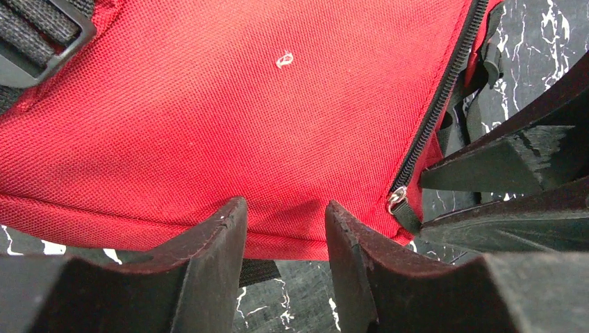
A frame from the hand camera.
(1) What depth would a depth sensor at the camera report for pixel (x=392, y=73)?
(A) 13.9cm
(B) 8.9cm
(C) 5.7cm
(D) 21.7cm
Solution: A
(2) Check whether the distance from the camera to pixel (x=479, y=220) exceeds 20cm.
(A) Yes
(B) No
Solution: B
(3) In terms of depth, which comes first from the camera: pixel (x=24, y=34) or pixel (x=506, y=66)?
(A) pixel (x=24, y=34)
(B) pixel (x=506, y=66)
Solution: A
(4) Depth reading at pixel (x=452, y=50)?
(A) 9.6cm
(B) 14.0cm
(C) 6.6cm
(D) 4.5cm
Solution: B
